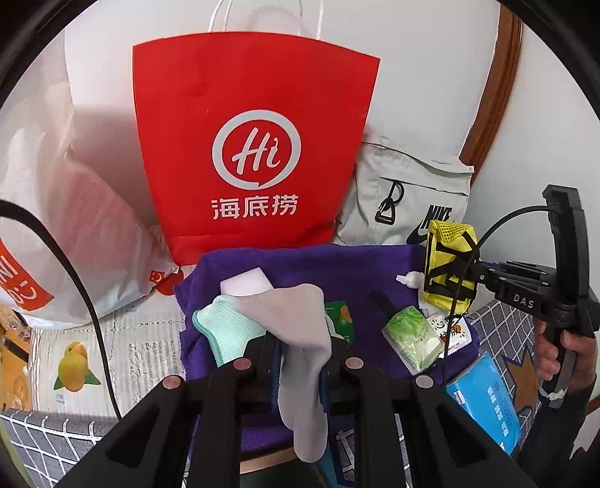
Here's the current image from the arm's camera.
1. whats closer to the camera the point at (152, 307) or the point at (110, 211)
It's the point at (110, 211).
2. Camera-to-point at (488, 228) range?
Its depth is about 0.504 m.
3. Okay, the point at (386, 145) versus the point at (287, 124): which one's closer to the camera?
Should be the point at (287, 124).
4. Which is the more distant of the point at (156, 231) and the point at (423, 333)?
Farther: the point at (156, 231)
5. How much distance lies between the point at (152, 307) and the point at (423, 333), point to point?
Just about 0.328 m.
